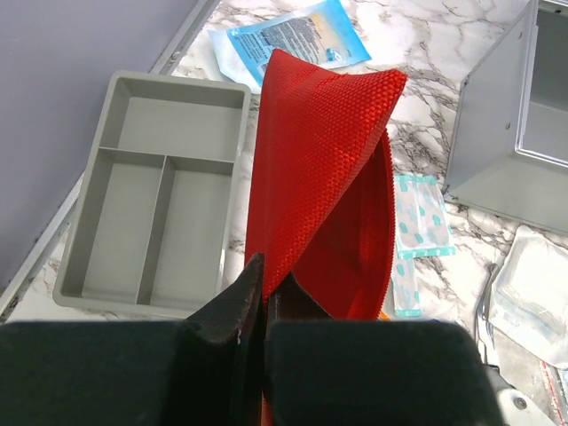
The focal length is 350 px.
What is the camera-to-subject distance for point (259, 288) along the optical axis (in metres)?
0.104

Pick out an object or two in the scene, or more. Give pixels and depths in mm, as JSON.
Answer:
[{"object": "red woven fabric pouch", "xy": [319, 160], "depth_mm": 95}]

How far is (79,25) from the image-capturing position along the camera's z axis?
0.312 meters

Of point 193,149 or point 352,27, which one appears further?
point 352,27

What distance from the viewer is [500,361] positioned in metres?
0.333

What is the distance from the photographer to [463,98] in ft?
1.291

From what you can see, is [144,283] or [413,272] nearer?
[144,283]

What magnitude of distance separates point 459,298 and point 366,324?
1.185 ft

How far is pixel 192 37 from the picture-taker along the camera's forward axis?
0.415 meters

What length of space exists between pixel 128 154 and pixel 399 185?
279 millimetres

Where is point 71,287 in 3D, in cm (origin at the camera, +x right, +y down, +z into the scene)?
(-19.3, 6.3, 30.8)

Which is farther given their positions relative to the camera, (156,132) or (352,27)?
(352,27)

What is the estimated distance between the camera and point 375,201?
5.34 inches

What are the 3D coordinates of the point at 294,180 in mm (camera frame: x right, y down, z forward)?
(2, -11, 101)

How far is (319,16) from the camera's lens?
1.368ft

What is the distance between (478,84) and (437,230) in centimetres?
16.1

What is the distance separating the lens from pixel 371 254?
0.146 meters

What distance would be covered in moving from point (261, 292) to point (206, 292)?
24.8cm
